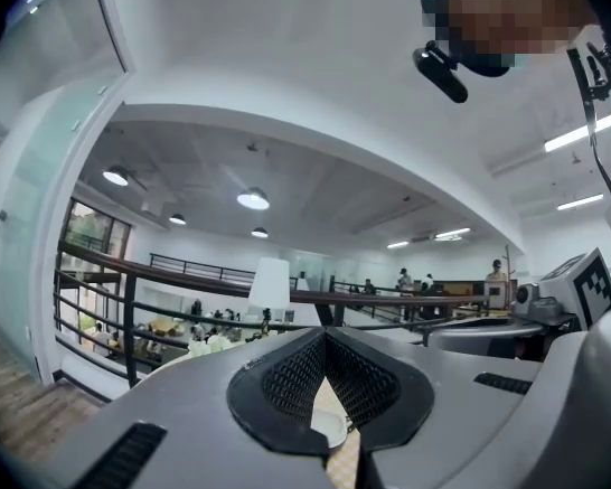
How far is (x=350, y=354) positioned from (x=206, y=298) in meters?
5.52

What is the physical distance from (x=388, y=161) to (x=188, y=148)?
3.50 m

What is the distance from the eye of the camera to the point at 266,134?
1.21 meters

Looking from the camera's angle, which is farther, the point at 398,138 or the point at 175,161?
the point at 175,161

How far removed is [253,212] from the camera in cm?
506.9

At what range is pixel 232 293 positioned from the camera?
0.89 m

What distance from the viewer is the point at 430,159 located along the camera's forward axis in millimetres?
1489

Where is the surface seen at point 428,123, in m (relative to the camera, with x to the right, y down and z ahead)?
(1.523, -1.555, 1.557)

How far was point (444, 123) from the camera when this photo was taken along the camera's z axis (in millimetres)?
1609

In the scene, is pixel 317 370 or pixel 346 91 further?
pixel 346 91

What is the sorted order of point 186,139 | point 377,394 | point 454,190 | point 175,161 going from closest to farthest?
point 377,394
point 454,190
point 186,139
point 175,161

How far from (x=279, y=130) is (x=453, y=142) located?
8.083 ft

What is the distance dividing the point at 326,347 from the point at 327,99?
1.79m

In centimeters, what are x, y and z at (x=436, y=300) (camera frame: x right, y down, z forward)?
(121.3, 52.8, 127.0)

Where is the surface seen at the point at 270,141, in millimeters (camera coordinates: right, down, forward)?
(-619, -1742, 2608)

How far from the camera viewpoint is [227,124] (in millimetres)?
1119

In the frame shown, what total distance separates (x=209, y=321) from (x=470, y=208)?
2945 mm

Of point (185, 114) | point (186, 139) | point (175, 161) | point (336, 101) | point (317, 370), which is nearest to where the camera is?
point (317, 370)

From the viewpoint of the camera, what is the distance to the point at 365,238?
5.80 metres

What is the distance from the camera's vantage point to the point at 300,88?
1.18m

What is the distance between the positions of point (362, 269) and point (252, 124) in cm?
545.2

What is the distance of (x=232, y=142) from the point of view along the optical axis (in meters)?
2.62

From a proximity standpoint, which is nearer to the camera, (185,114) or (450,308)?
(185,114)
